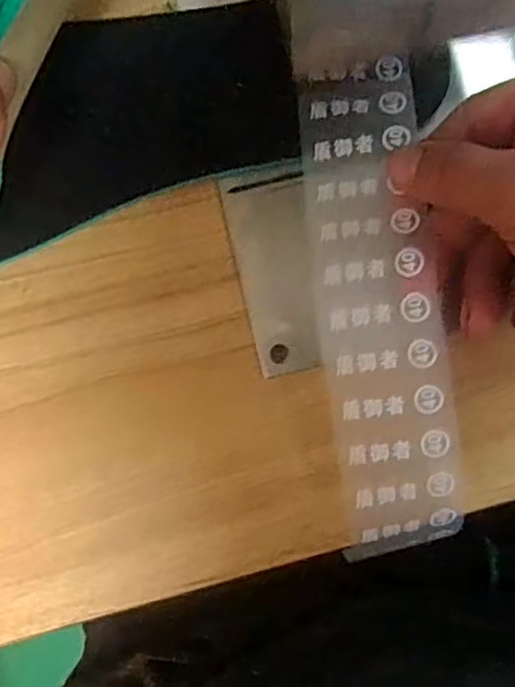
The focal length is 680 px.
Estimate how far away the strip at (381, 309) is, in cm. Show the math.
Opposite edges: (346, 79), (406, 548)
Physical size ~ 17.6 cm
Apparent size = sqrt((406 - 346)**2 + (548 - 79)**2) = 473 px
Distance from the camera = focal length * physical size / apparent size = 680 * 17.6 / 473 = 25.3 cm
